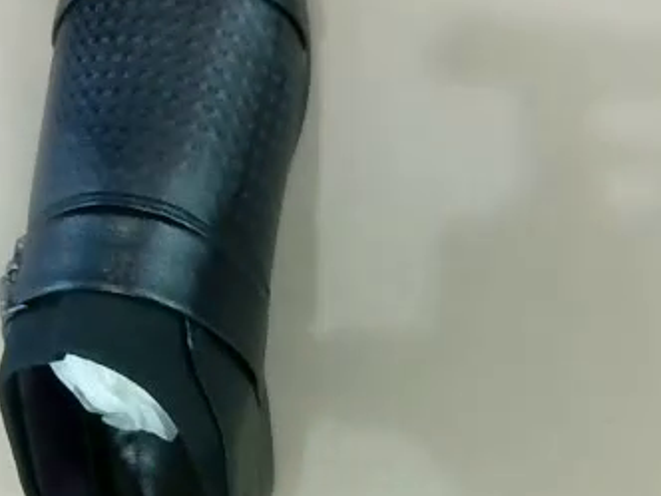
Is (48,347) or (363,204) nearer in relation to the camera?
(48,347)

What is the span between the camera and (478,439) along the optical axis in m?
0.252

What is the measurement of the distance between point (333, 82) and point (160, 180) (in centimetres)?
7.8

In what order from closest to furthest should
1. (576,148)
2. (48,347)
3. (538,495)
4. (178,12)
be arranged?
(48,347) → (178,12) → (576,148) → (538,495)

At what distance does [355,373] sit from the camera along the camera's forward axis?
256 mm

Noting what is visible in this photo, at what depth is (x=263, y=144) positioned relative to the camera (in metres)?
0.204

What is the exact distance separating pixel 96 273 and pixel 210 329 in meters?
0.033

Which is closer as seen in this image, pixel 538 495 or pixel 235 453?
pixel 235 453

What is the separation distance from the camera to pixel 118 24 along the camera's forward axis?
20.0 cm

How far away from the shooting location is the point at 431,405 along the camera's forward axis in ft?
0.832

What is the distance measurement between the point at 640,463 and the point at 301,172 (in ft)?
0.531

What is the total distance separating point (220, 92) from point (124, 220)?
0.044 meters

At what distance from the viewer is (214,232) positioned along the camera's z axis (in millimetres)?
191

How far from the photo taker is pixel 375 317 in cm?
25.1

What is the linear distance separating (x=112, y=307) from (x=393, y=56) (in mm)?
123

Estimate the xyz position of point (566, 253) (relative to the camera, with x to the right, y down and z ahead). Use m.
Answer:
(0.079, 0.001, 0.235)

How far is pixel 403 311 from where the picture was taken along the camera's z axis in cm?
24.9

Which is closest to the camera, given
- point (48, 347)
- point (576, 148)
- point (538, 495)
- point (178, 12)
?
point (48, 347)

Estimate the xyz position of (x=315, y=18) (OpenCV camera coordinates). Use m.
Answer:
(-0.004, -0.077, 0.235)

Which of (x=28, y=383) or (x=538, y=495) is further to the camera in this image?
(x=538, y=495)

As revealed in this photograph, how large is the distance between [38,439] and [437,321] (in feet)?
0.448

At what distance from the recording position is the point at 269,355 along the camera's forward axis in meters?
0.261

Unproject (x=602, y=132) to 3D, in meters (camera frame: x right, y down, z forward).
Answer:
(0.089, -0.039, 0.225)
